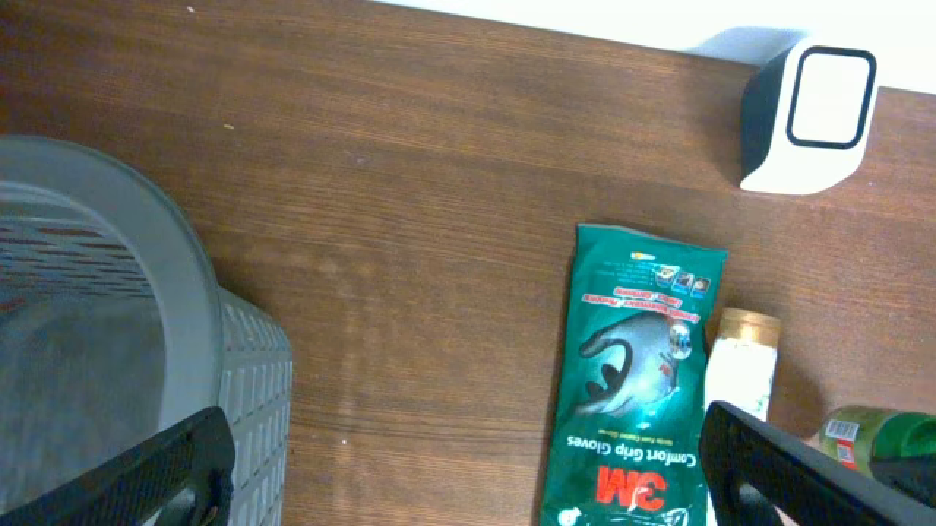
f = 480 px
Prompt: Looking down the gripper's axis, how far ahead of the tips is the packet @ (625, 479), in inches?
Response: Close to 8.3 inches.

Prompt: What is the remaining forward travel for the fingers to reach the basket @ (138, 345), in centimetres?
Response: It's 25.4 centimetres.

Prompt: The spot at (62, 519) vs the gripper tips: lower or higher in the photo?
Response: The spot at (62, 519) is lower in the photo.

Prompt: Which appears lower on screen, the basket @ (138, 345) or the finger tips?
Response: In the photo, the finger tips appear lower than the basket @ (138, 345).

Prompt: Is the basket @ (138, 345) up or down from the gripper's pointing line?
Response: In the gripper frame, the vertical direction toward the basket @ (138, 345) is down.

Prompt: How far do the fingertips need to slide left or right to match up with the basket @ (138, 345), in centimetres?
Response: 27.9 centimetres to the left or so.

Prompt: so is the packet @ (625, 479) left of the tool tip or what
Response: Nope.

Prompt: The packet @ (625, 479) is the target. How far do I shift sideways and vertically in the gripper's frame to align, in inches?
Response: You'd move 5.3 inches to the right and 10.7 inches down.

